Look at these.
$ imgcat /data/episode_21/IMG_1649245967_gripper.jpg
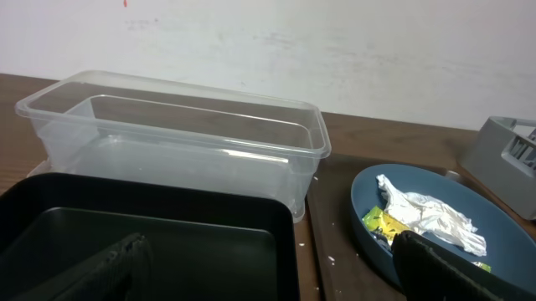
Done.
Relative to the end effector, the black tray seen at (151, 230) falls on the left.
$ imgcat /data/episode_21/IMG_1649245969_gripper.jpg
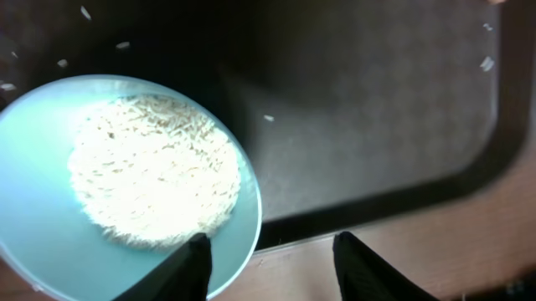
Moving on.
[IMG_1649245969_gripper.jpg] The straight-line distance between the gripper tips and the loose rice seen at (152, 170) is 93 mm.
